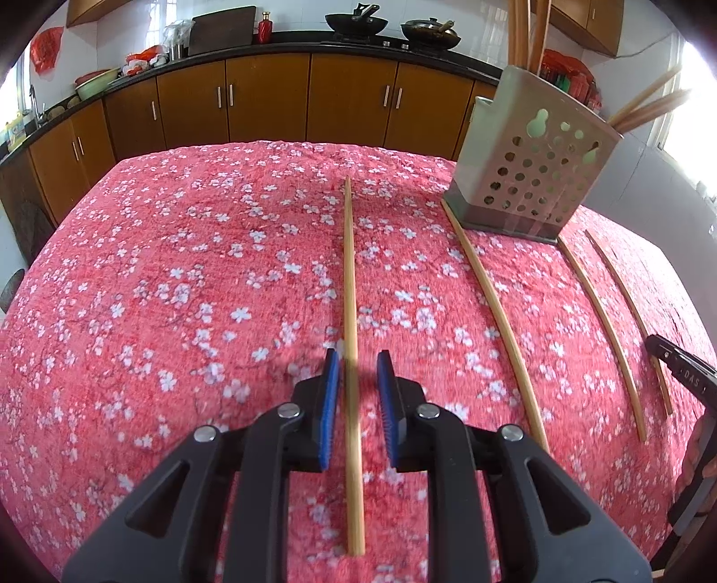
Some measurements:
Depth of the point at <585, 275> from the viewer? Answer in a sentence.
Seen from the camera, the point at <585, 275> lies at a depth of 8 in.
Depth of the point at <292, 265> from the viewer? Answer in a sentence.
Seen from the camera, the point at <292, 265> lies at a depth of 6 in.
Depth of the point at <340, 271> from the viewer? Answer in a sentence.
Seen from the camera, the point at <340, 271> lies at a depth of 7 in.
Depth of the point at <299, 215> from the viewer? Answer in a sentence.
Seen from the camera, the point at <299, 215> lies at a depth of 8 in.
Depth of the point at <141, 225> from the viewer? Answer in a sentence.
Seen from the camera, the point at <141, 225> lies at a depth of 7 in.
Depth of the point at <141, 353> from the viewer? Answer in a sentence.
Seen from the camera, the point at <141, 353> lies at a depth of 4 in.
